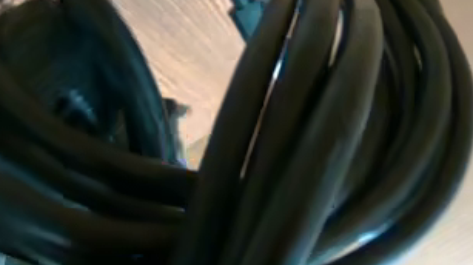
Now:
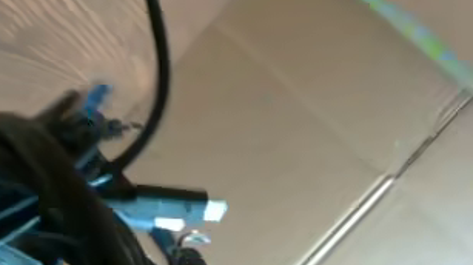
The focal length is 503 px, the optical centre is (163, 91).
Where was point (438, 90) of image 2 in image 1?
out of view
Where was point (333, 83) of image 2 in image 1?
out of view
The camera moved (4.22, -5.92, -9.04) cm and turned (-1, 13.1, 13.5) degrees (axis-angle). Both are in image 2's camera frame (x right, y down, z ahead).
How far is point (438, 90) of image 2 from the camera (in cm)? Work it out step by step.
In image 1: out of view, so can't triangulate
Depth ~ 91.0 cm
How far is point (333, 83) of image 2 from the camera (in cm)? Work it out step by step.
In image 1: out of view, so can't triangulate
Depth ~ 93.9 cm
